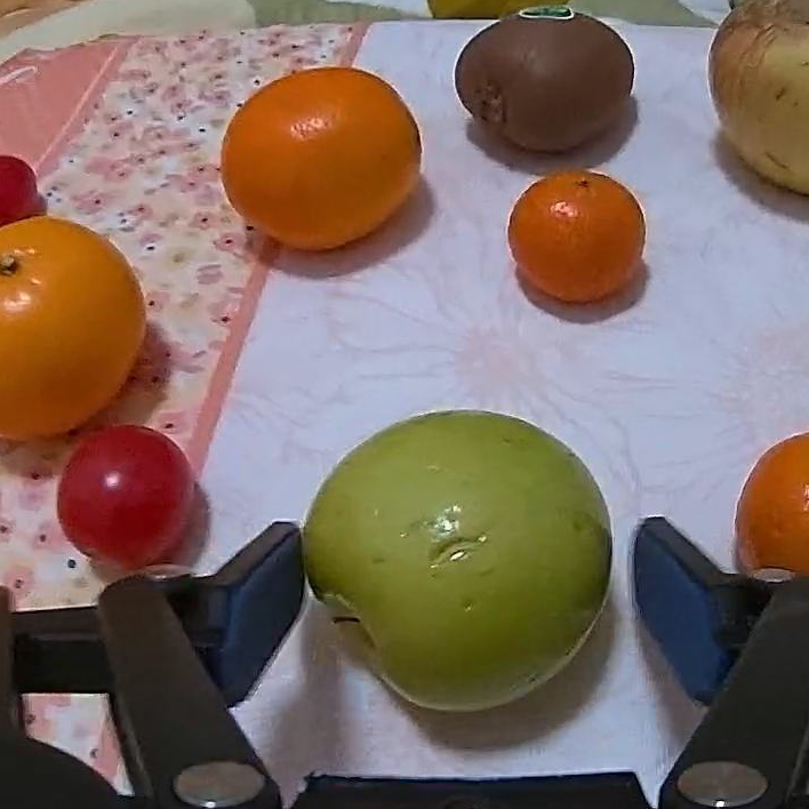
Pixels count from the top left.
If the brown kiwi slid sideways at a constant speed, which way, left or right, would get it out of the photo later?
Answer:
left
Scanning the photo from top to bottom, do you reach the green apple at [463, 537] before the brown kiwi?
Answer:
no
Trimming the image upward from its lower edge, which of the brown kiwi or the green apple is the last to be trimmed off?
Answer:
the brown kiwi
After turning this image 90 degrees to the right, is the brown kiwi in the bottom or top half?
Answer:
bottom
